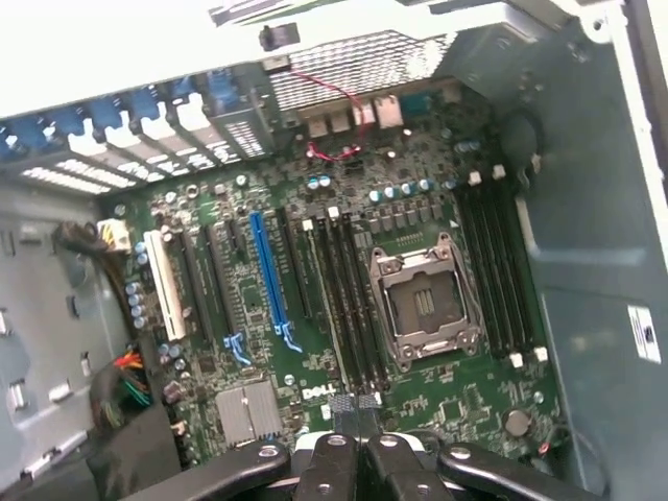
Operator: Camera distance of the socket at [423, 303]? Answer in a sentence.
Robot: The camera sees the socket at [423, 303] at a depth of 33.5 centimeters.
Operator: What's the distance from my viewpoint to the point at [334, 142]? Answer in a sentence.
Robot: The point at [334, 142] sits 33.4 centimeters from the camera.
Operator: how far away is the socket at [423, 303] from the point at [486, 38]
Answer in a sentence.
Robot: The real-world distance between the point at [486, 38] and the socket at [423, 303] is approximately 19.3 centimeters.
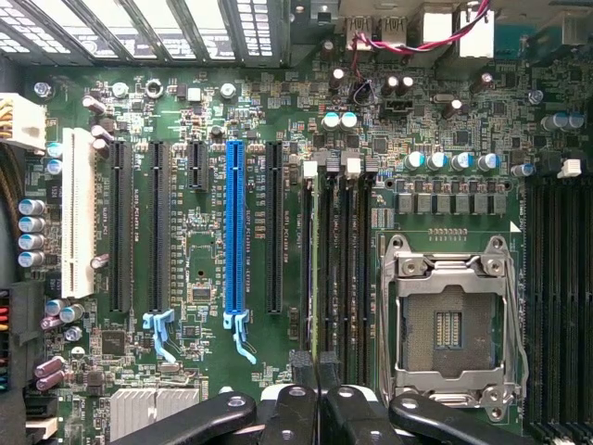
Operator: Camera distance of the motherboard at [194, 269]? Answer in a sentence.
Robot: The camera sees the motherboard at [194, 269] at a depth of 19.9 centimeters.
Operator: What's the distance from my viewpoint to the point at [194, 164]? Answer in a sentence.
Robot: The point at [194, 164] sits 19.2 centimeters from the camera.
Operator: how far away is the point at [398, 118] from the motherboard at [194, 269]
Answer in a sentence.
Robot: The real-world distance between the motherboard at [194, 269] and the point at [398, 118] is approximately 14.0 centimeters.
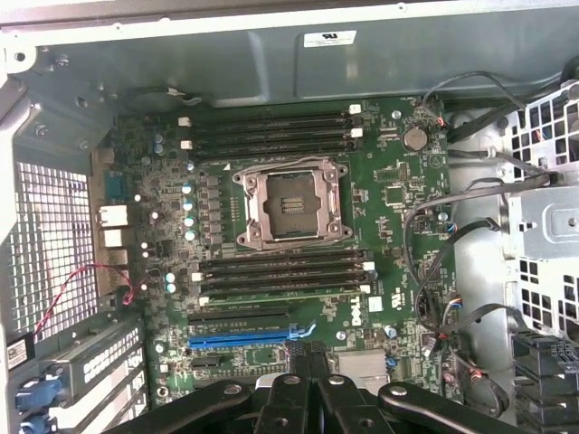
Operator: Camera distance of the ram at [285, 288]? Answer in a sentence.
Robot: The camera sees the ram at [285, 288] at a depth of 32.0 centimeters.
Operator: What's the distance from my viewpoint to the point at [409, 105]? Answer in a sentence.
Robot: The point at [409, 105] sits 32.2 centimeters from the camera.
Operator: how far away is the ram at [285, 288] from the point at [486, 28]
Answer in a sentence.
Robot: The real-world distance between the point at [486, 28] and the ram at [285, 288] is approximately 23.9 centimeters.
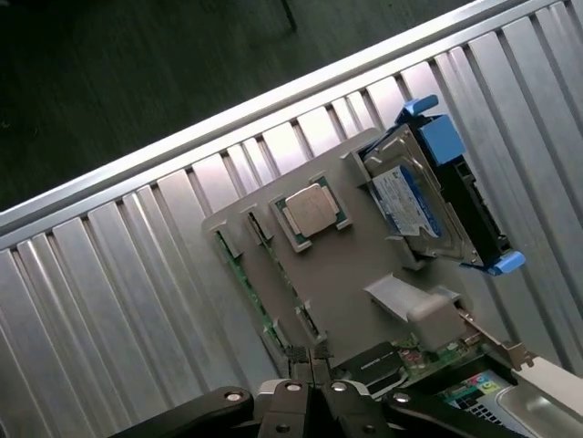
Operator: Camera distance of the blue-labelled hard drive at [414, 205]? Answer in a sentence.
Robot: The camera sees the blue-labelled hard drive at [414, 205] at a depth of 26.9 centimeters.
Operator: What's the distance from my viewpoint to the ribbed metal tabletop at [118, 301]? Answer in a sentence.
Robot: The ribbed metal tabletop at [118, 301] sits 37.1 centimeters from the camera.
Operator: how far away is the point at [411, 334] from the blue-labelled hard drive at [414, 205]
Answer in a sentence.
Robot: The real-world distance between the blue-labelled hard drive at [414, 205] and the point at [411, 334] is approximately 15.0 centimeters.
